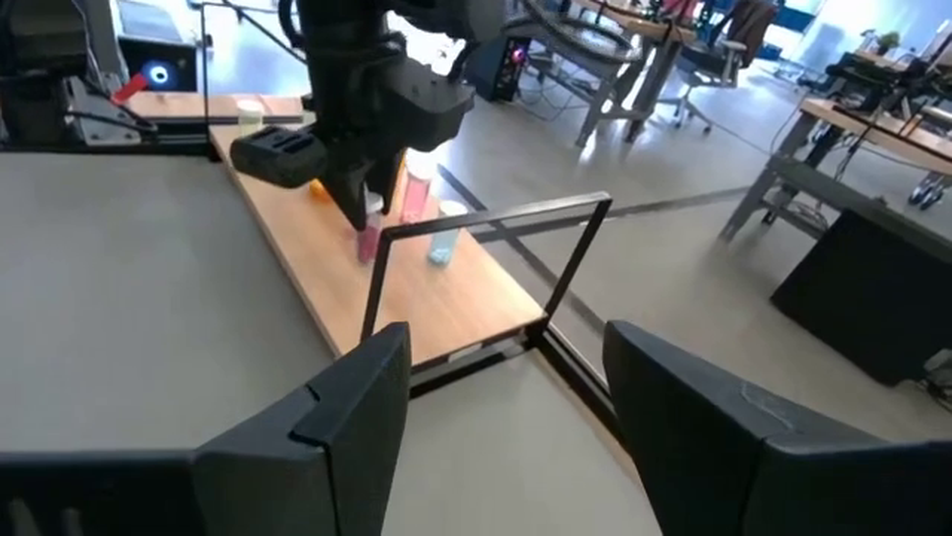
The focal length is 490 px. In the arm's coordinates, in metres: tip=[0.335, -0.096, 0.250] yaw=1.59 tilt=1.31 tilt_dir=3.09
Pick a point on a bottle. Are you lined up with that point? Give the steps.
Bottle: at (414, 198)
Going straight down, the gripper lands: below the image
Gap right in the image ≈ -0.030 m
Gap up in the image ≈ 0.363 m
Image right, in the arm's axes = (cos(yaw), sin(yaw)) = (cos(1.59), sin(1.59)) = (-0.019, 1.000)
Image up, in the arm's axes = (-sin(yaw), cos(yaw)) = (-1.000, -0.019)
Move = gap right × image right + gap up × image up = -0.030 × (-0.019, 1.000) + 0.363 × (-1.000, -0.019) = (-0.362, -0.037) m
New position = tip + move = (0.335, -0.096) + (-0.362, -0.037) = (-0.027, -0.133) m
Distance to move = √((-0.362)² + (-0.037)²) = 0.364 m
Lined up (within 0.02 m)? 0.364 ≥ 0.02, so no
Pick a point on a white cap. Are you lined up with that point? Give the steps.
White cap: at (372, 198)
Going straight down, the gripper lands: below the image
Gap right in the image ≈ -0.063 m
Gap up in the image ≈ 0.269 m
Image right, in the arm's axes = (cos(yaw), sin(yaw)) = (cos(1.59), sin(1.59)) = (-0.019, 1.000)
Image up, in the arm's axes = (-sin(yaw), cos(yaw)) = (-1.000, -0.019)
Move = gap right × image right + gap up × image up = -0.063 × (-0.019, 1.000) + 0.269 × (-1.000, -0.019) = (-0.268, -0.068) m
New position = tip + move = (0.335, -0.096) + (-0.268, -0.068) = (0.067, -0.164) m
Distance to move = √((-0.268)² + (-0.068)²) = 0.276 m
Lined up (within 0.02 m)? 0.276 ≥ 0.02, so no
